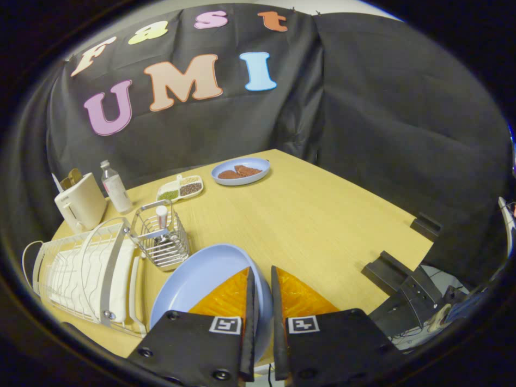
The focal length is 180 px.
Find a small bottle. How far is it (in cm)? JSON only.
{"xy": [111, 180], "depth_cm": 38.6}
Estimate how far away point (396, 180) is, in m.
0.74
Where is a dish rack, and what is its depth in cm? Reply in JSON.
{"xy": [167, 243], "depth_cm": 25.9}
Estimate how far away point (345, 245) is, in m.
0.30
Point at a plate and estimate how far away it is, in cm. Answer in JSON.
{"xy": [259, 164], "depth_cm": 61.8}
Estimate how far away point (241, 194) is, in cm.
48.9
